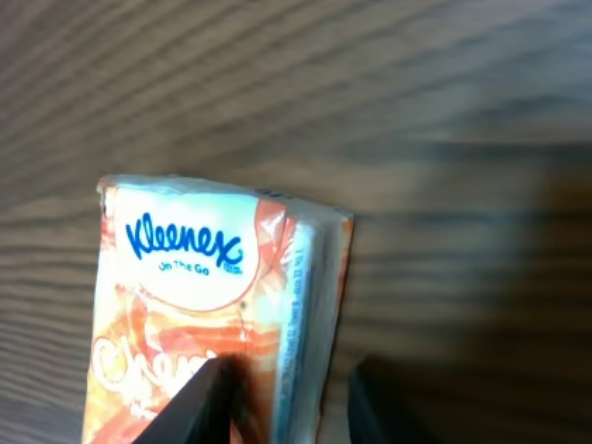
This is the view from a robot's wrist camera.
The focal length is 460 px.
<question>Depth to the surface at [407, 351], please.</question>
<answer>About 9.5 cm</answer>
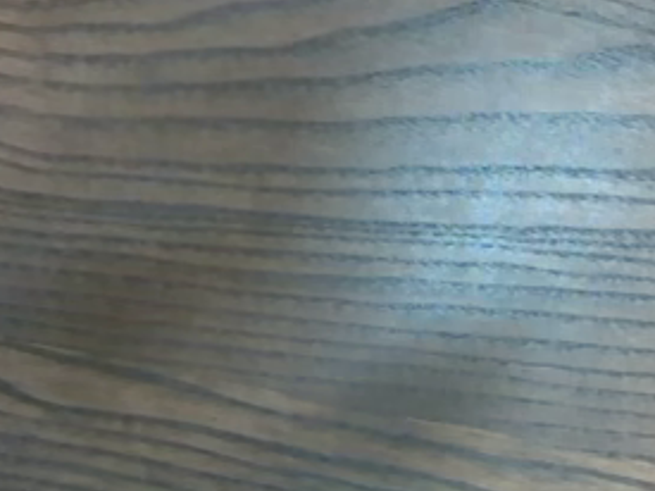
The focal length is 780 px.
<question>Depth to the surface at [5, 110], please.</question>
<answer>About 21.5 cm</answer>
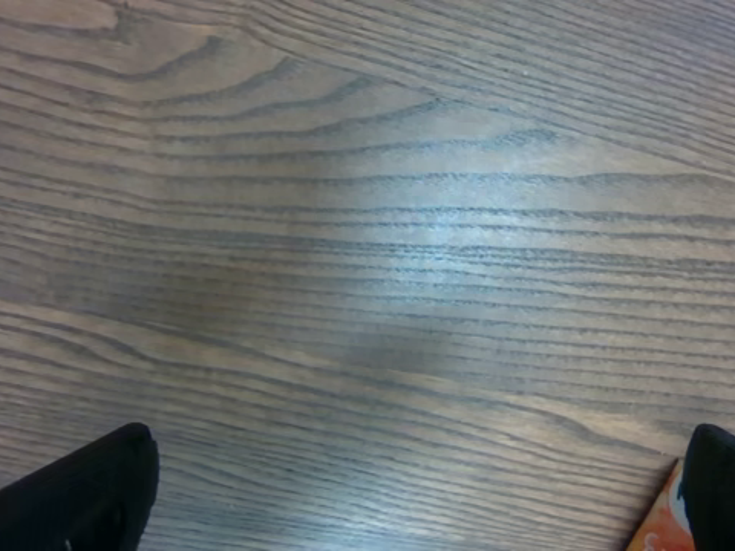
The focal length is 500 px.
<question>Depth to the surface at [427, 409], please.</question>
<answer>About 21.9 cm</answer>
